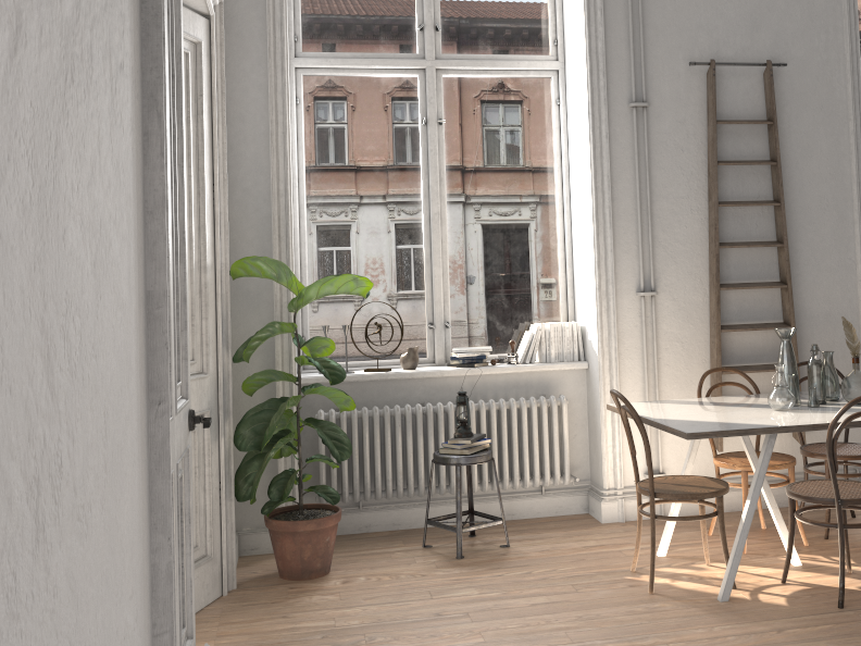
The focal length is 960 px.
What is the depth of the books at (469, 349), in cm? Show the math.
Edge pixels: (451, 349), (492, 349)
Physical size ~ 25.3 cm
Size in the image = 492 - 451 = 41 px
Depth = focal length * physical size / size in the image = 960 * 25.3 / 41 = 592.4 cm
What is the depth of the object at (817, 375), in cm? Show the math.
Edge pixels: (814, 343), (817, 406)
Physical size ~ 32.0 cm
Size in the image = sqrt((817 - 814)**2 + (406 - 343)**2) = 63 px
Depth = focal length * physical size / size in the image = 960 * 32.0 / 63 = 487.6 cm
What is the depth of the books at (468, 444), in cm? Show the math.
Edge pixels: (439, 449), (491, 443)
Physical size ~ 29.0 cm
Size in the image = sqrt((491 - 439)**2 + (449 - 443)**2) = 52 px
Depth = focal length * physical size / size in the image = 960 * 29.0 / 52 = 535.4 cm
